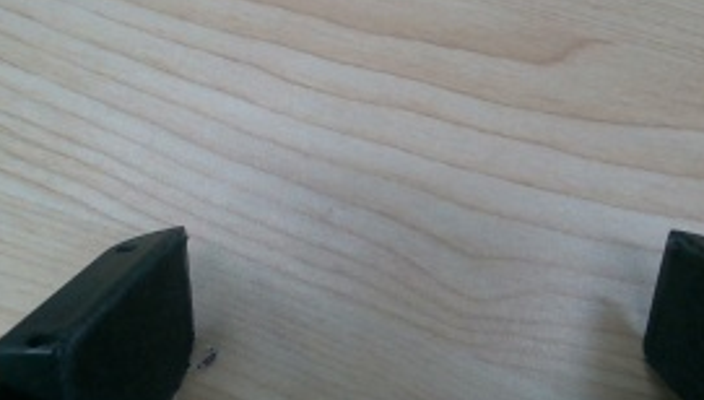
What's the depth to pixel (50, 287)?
Somewhere near 4.3in.

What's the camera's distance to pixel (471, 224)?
4.4in from the camera.

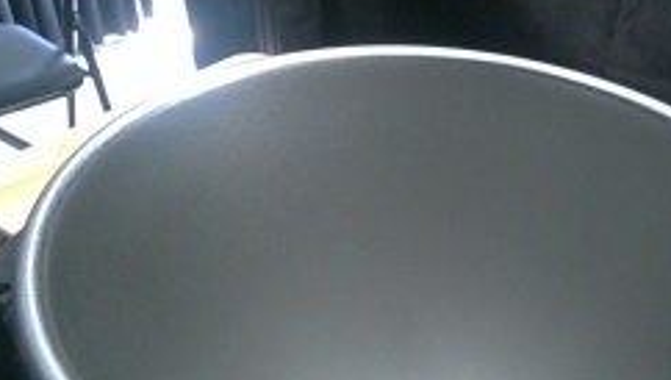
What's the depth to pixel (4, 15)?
Somewhere near 73.5in.

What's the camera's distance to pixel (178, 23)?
93.7in from the camera.

